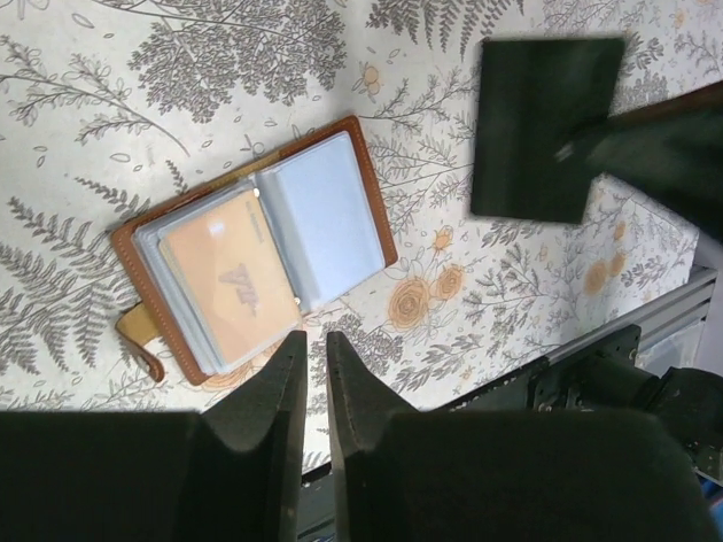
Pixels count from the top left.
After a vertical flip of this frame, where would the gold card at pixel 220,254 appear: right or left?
left

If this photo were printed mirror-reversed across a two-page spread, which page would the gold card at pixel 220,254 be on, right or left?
right

